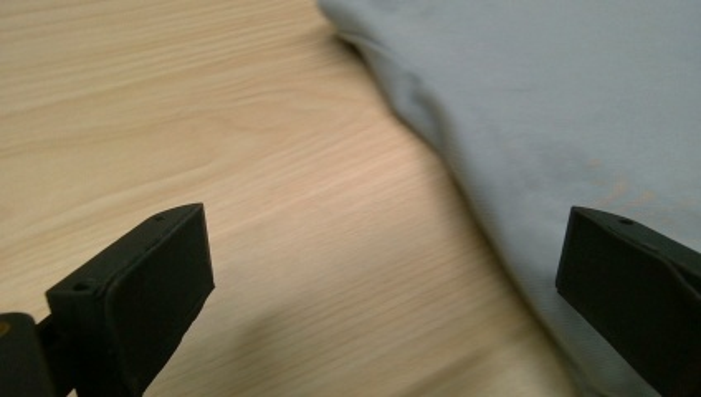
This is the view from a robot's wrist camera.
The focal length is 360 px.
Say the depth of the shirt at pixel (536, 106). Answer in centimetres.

Approximately 15.8 cm.

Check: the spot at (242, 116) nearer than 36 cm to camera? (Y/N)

Y.

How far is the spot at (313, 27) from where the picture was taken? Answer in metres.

Approximately 0.190 m.

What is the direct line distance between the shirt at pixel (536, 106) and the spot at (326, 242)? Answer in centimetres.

Approximately 11.1 cm.

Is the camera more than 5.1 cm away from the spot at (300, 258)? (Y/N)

Y.

